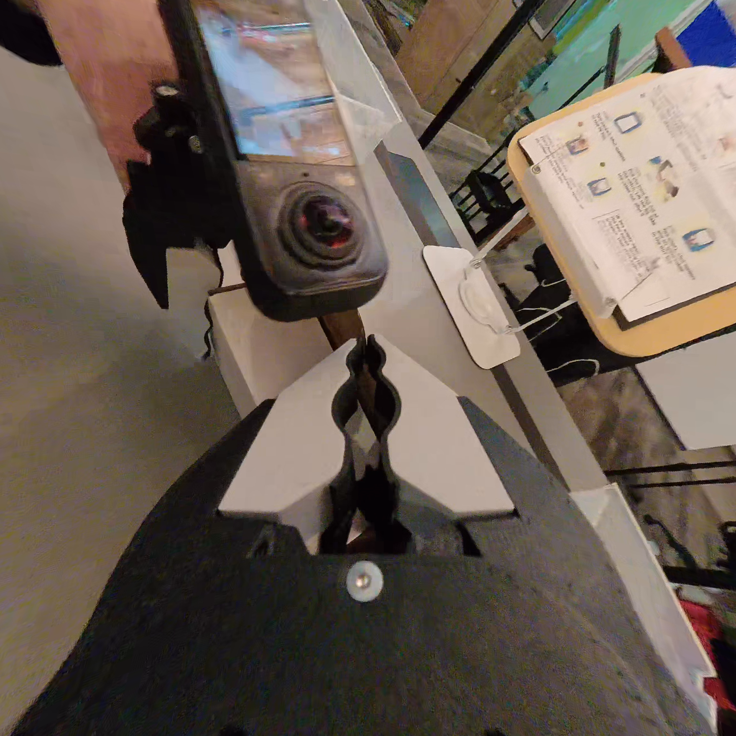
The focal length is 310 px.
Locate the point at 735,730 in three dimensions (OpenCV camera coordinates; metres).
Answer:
(2.178, 2.149, 1.832)

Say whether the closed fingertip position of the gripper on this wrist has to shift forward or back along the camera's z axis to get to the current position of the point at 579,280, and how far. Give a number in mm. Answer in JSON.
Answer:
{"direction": "forward", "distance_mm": 232}

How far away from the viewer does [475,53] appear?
8.534 feet

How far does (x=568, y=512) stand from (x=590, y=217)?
45.9 centimetres

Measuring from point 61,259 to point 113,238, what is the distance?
39mm

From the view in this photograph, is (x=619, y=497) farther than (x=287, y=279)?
Yes

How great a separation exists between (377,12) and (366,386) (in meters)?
4.621

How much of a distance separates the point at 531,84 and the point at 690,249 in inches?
186.19

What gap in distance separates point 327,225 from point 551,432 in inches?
22.58

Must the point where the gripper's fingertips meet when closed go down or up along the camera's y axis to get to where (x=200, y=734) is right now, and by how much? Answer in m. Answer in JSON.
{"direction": "down", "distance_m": 0.058}

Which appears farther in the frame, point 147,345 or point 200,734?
point 147,345

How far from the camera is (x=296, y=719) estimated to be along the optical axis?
0.037 m

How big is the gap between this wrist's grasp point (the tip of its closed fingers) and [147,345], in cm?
18.2

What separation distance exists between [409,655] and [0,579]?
0.232 m

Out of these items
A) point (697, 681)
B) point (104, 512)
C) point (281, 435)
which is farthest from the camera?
point (697, 681)

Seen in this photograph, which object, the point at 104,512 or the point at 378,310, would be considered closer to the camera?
the point at 104,512

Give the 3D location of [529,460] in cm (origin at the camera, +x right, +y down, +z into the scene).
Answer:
(3.9, 2.2, 7.5)

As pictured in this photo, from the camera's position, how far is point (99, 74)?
121mm

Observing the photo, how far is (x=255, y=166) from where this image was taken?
3.20 inches

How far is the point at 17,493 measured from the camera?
0.169 metres

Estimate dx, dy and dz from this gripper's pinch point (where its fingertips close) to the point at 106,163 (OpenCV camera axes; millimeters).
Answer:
(-221, -157, 108)

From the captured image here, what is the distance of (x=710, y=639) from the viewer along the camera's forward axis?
173.7 centimetres

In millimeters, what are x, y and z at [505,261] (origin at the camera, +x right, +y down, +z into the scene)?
(1220, -945, 2742)

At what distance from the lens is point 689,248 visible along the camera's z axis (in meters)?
0.374

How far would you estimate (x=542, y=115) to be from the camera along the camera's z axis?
417.9 centimetres

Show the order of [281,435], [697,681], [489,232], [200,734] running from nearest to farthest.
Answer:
[200,734] → [281,435] → [697,681] → [489,232]

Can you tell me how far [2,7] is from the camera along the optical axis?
0.409ft
